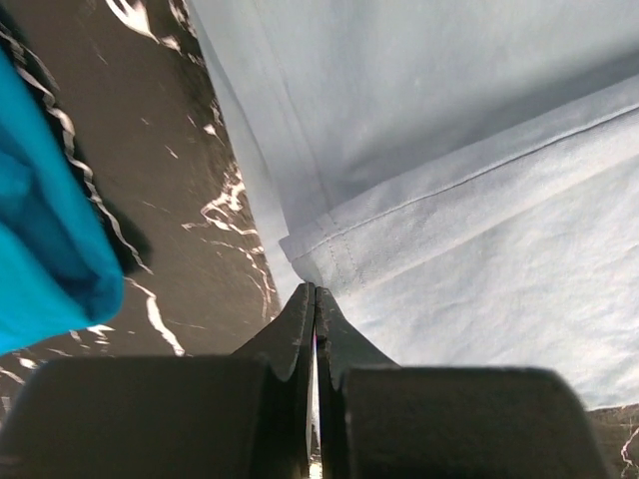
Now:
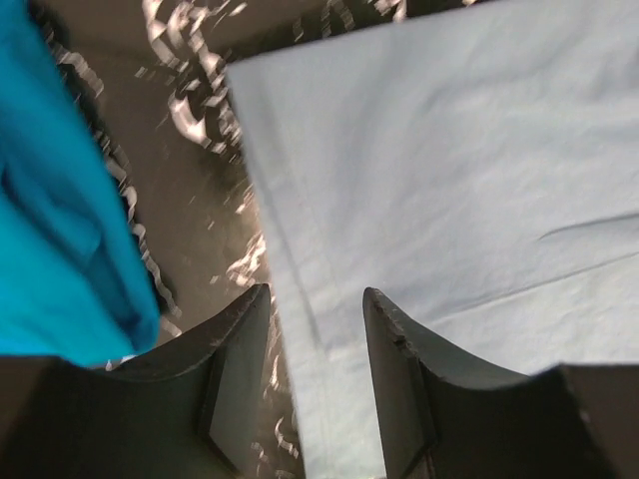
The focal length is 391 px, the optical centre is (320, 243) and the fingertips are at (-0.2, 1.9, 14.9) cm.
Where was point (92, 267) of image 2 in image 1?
[26, 218]
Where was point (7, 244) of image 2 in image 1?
out of view
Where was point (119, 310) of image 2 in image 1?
[68, 270]
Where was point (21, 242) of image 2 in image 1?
out of view
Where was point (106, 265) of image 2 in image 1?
[47, 214]
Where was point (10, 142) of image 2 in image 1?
out of view
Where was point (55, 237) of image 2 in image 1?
out of view
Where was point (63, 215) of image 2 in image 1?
out of view
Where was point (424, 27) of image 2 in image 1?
out of view
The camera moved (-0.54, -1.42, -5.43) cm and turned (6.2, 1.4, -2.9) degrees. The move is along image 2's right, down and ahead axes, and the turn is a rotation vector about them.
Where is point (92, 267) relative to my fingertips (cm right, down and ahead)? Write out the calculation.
Same point in image 1: (26, 218)
Lens distortion: small
With the camera's turn undone = (26, 218) rotated by (-6.2, -1.4, 2.9) degrees = (12, 245)
Parallax in x = 12 − 92 = -80 px
Pixels from centre = 12 − 320 = -308 px
Depth = (focal length × move right − pixels from centre × move ahead) ÷ parallax = (391 × (-0.54) − (-308) × (-5.43)) ÷ (-80) = (-211.14 − 1672.44) ÷ (-80) = -1883.58 ÷ (-80) = 23.5 cm
Right of the camera ≈ -13.9 cm
Down from the camera ≈ 1.5 cm
From the fingertips = (right, down, depth) − fingertips = (-13.9, 1.5, 23.5) − (-0.2, 1.9, 14.9) = (-13.7, -0.4, 8.6) cm
Would the fingertips close on that exact spot? no
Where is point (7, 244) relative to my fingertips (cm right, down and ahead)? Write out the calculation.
Same point in image 1: out of view, so can't triangulate
Estimated depth ≈ 20.1 cm
Right of the camera ≈ -16.4 cm
Down from the camera ≈ 0.1 cm
From the fingertips = (right, down, depth) − fingertips = (-16.4, 0.1, 20.1) − (-0.2, 1.9, 14.9) = (-16.2, -1.8, 5.2) cm
Would the fingertips close on that exact spot? no
